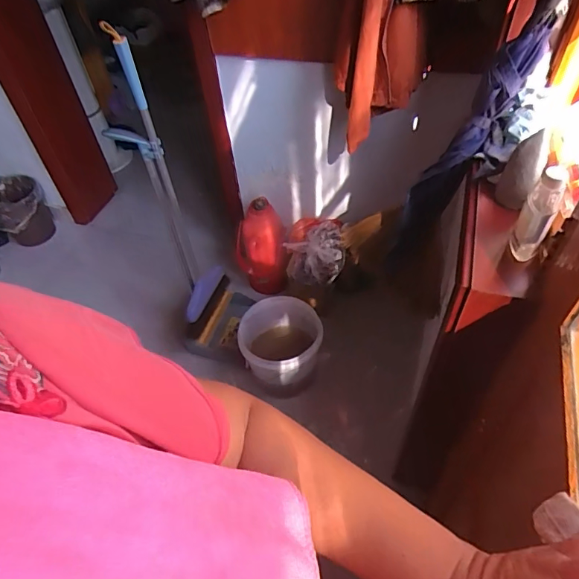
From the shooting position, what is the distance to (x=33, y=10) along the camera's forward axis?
5.489ft

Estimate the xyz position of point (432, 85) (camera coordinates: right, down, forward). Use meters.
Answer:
(0.361, -0.514, 1.151)

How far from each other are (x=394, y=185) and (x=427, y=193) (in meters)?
0.514

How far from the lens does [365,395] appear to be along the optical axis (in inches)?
63.51

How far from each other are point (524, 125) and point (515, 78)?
0.300 ft

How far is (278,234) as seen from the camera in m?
1.572

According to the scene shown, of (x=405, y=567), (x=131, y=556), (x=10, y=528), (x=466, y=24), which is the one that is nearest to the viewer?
(x=10, y=528)

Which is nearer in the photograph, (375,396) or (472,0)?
(472,0)

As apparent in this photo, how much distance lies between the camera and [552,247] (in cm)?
62.7

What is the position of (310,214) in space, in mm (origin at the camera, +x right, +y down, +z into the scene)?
(77, -272, 1663)

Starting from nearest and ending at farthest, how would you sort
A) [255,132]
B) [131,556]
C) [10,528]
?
[10,528] → [131,556] → [255,132]

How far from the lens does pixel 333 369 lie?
1690mm

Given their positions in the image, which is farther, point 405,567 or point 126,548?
point 405,567

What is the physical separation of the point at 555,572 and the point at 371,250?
1011 mm

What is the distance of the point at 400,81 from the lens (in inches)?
41.30

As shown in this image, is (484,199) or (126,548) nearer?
(126,548)

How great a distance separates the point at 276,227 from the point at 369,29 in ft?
2.319

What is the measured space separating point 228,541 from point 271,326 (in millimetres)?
1267

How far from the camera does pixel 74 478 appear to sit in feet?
0.637

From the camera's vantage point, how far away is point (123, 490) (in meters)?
0.208

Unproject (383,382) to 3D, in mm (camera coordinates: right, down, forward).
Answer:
(326, 320, 1581)

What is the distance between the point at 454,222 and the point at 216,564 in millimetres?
878

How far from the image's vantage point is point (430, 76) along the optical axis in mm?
1117
